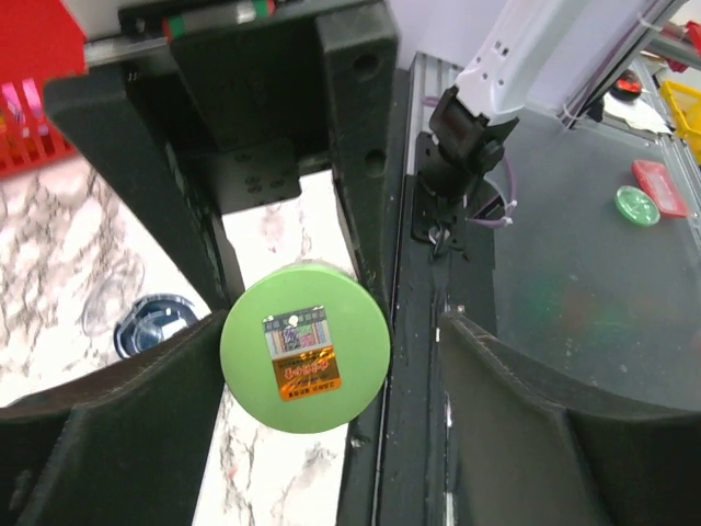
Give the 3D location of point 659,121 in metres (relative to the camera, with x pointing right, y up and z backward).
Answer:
(0.640, 0.307, -0.885)

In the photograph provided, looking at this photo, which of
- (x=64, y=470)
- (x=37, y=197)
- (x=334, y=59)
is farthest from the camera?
(x=37, y=197)

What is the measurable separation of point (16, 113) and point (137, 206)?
0.345 meters

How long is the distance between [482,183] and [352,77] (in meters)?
0.536

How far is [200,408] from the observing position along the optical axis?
0.390 feet

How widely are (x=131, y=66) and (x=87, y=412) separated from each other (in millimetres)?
95

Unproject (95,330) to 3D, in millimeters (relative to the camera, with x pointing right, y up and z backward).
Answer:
(-225, -54, -371)

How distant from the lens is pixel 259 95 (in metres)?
0.135

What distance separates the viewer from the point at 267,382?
0.123 meters

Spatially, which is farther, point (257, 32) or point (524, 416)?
point (257, 32)

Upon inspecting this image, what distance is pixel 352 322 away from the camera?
0.124 metres

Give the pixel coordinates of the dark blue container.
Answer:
[154, 324]

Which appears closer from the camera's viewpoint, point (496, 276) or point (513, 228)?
point (496, 276)

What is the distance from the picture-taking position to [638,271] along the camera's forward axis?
2.023 ft

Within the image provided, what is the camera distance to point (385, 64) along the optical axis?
119 mm

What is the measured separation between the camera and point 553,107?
0.770 metres

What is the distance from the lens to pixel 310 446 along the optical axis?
14.68 inches

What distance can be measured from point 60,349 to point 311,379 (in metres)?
0.331
